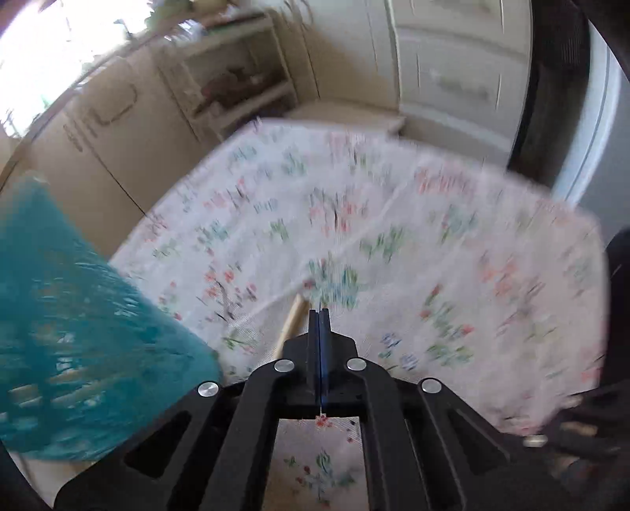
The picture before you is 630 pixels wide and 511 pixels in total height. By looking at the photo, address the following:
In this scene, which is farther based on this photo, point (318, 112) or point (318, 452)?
point (318, 112)

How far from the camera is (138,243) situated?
0.24 m

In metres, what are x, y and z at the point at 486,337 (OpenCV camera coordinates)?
(0.110, 0.052, 0.119)

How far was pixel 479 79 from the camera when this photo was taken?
333 mm

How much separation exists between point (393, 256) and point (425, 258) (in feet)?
0.08

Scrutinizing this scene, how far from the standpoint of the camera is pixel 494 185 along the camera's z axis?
0.17 meters

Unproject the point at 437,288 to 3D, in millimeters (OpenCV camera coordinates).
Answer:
(83, 22, 147)

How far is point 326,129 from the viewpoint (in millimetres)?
275

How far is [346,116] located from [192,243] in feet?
1.97

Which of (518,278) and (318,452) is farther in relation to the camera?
(518,278)

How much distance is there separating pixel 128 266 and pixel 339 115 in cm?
65.9

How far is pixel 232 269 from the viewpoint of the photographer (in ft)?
0.64

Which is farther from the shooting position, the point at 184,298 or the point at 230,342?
the point at 184,298

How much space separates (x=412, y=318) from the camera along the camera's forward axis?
0.14 meters

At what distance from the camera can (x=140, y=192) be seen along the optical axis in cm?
77.7

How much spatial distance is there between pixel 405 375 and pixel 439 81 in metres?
0.63

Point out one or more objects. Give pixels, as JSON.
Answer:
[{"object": "teal cut-out basket", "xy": [79, 334]}]

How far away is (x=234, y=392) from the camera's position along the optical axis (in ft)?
0.23
